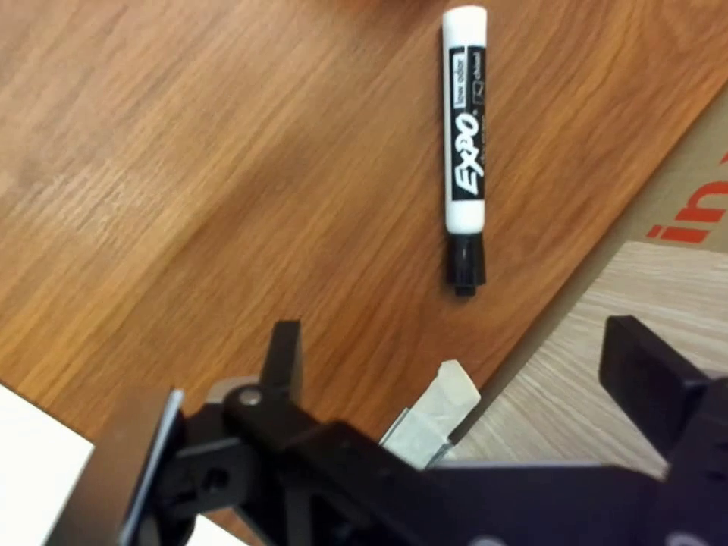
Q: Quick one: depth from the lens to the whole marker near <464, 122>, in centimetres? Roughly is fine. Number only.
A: 24
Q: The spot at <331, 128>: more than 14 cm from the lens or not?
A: yes
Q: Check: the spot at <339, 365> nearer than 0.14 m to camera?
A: no
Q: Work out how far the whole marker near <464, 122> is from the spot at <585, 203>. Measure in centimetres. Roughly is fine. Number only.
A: 7
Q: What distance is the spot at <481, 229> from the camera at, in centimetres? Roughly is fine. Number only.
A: 25
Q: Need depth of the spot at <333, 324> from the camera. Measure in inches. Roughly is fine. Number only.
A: 10
